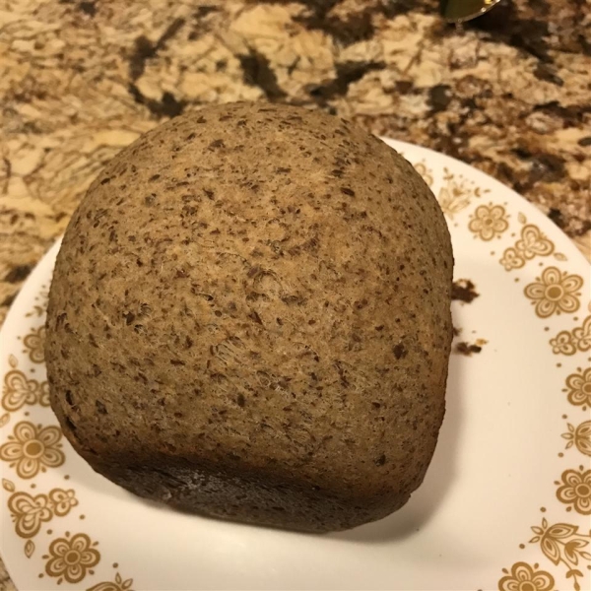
Could you tell me the width of the loaf of bread at pixel (256, 319)? In centimeters, please. Digits only.
13.9

